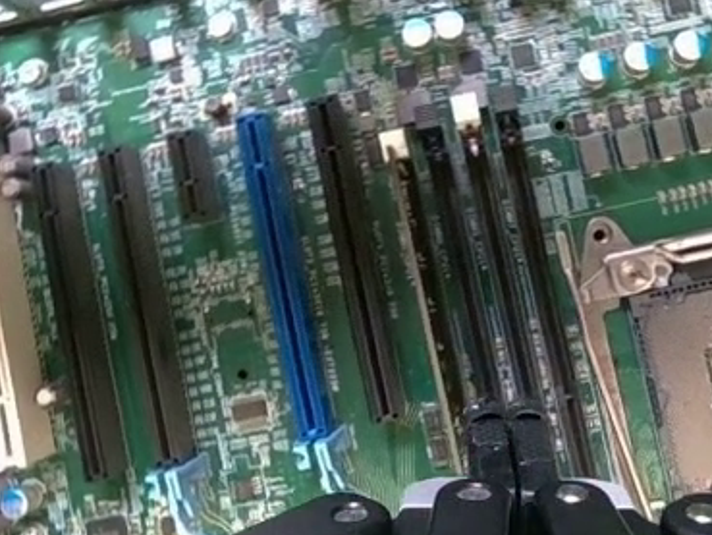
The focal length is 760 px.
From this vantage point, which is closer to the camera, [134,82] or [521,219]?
[521,219]

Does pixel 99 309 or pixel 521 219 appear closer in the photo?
pixel 521 219

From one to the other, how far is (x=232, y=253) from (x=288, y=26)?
6.8 centimetres

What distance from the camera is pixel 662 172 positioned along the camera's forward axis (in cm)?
19.9

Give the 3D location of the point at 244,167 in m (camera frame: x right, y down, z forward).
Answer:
(-0.030, -0.028, 0.213)

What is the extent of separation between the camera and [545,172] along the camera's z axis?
0.675 feet

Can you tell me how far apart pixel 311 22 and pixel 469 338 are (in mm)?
101

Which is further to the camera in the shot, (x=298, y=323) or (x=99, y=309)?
(x=99, y=309)

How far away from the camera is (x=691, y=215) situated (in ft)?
0.650

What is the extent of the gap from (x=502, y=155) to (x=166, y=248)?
0.326 feet

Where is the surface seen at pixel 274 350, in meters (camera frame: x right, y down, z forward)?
(-0.022, 0.023, 0.220)

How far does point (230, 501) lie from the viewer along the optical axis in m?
0.222

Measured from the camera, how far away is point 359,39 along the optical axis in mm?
216

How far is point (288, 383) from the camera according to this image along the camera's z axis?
208 millimetres

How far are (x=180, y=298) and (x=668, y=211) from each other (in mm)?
139

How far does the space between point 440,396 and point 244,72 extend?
0.354 feet

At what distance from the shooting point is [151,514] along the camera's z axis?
0.226m

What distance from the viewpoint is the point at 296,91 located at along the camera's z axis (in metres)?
0.219

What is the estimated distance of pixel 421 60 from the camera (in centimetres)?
21.2

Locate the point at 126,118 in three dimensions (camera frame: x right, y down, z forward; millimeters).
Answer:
(-66, -44, 228)
